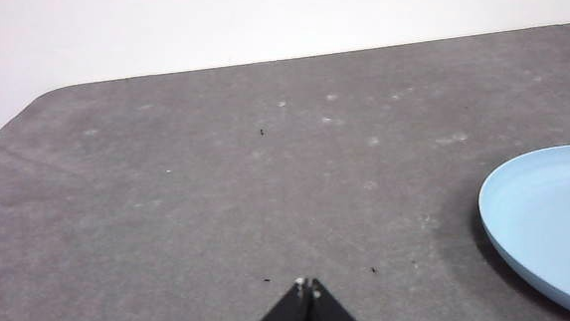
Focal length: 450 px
how much further forward from the jaw tips to the plate located at (554, 228)
In meters, please.
Answer:
0.179 meters.
How far should you strafe to line up with the plate located at (554, 228) in meters?
Answer:
Right 0.174 meters.
